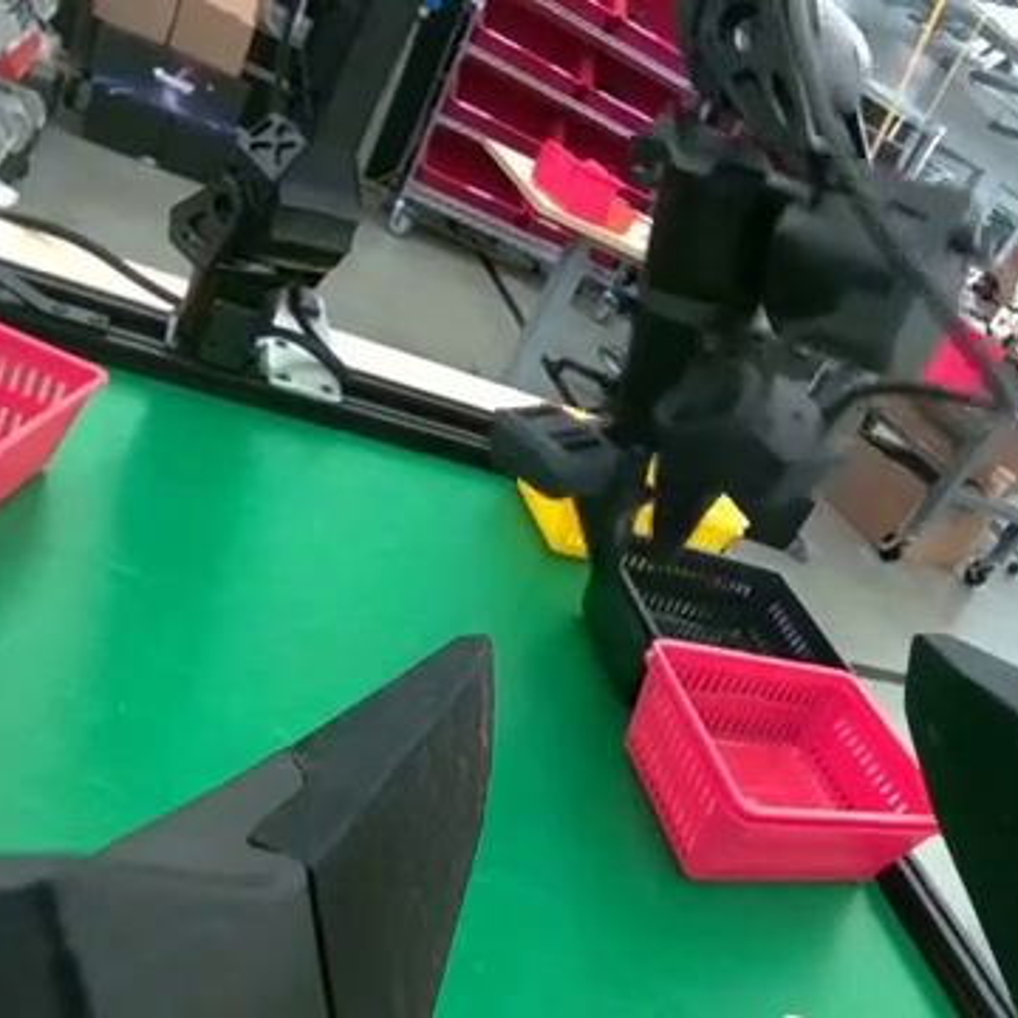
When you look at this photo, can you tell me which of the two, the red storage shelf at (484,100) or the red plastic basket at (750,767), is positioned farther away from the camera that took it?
The red storage shelf.
